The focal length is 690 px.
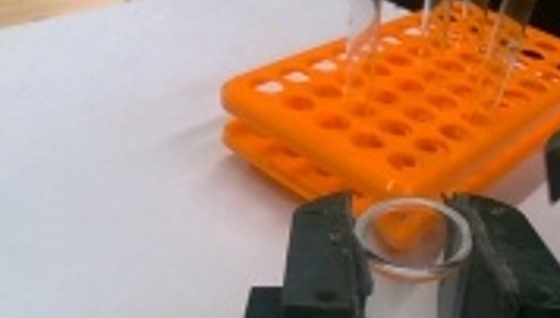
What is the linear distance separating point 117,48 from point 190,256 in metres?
0.22

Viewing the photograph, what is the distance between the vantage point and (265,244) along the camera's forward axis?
33.1cm

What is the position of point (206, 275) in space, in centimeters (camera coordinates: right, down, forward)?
(-3.3, 5.3, 30.8)

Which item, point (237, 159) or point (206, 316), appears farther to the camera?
point (237, 159)

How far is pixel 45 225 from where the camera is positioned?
32.5 cm

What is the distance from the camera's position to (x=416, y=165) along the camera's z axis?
32.0 centimetres

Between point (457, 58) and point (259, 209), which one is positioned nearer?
point (259, 209)

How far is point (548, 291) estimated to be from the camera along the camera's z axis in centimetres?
7.6

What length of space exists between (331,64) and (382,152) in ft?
0.31

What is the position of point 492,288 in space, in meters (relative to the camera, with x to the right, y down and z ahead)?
(0.026, 0.016, 0.080)

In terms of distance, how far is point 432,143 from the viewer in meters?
0.34

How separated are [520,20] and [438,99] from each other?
0.07 m

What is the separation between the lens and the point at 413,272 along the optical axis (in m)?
0.09

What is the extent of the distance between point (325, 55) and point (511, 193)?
134 millimetres

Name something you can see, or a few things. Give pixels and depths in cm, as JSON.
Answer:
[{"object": "orange rack", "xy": [407, 108], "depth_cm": 36.0}]

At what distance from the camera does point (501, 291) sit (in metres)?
0.08

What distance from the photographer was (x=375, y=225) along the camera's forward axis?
9.5 cm

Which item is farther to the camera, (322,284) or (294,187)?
(294,187)
